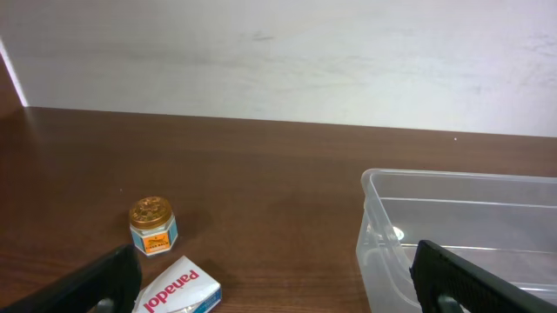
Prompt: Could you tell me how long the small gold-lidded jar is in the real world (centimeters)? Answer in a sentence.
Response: Taking its longest dimension, the small gold-lidded jar measures about 5.8 centimeters.

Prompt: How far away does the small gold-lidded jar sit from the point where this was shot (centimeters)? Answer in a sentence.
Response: The image puts the small gold-lidded jar at a depth of 27.2 centimeters.

